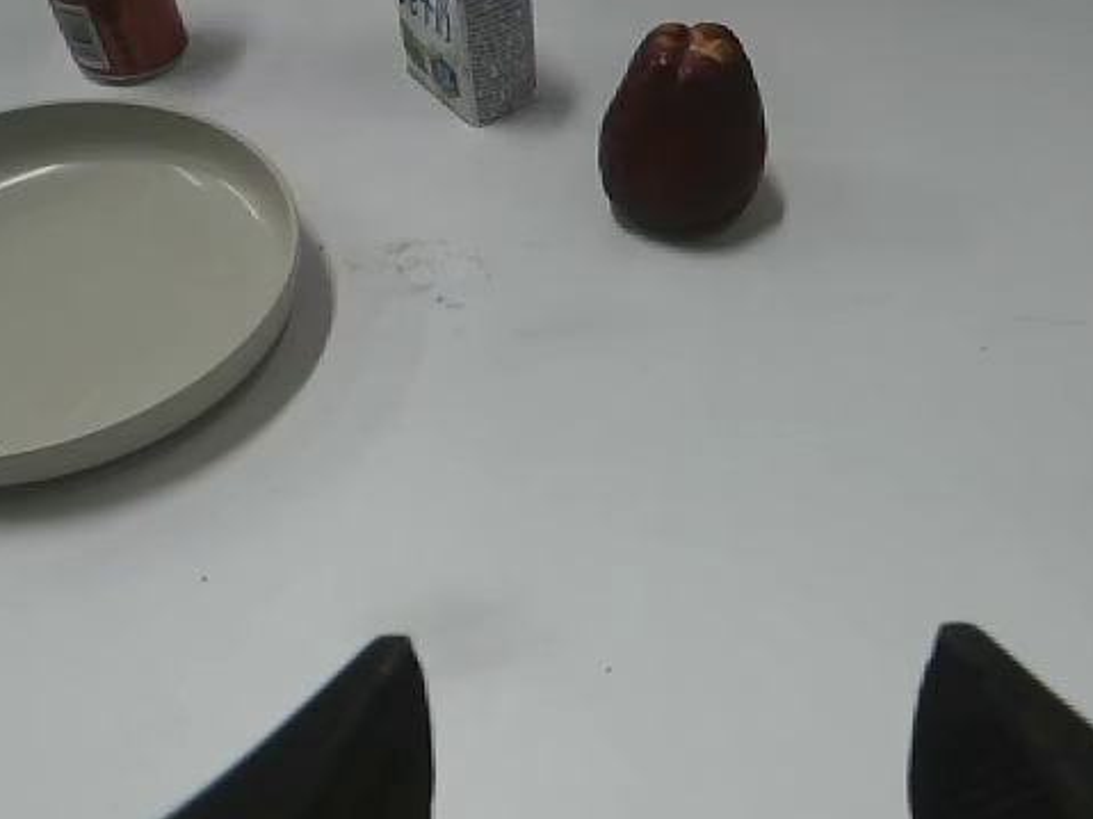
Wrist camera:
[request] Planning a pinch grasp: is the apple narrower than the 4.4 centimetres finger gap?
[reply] no
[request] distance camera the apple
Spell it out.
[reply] forty-seven centimetres
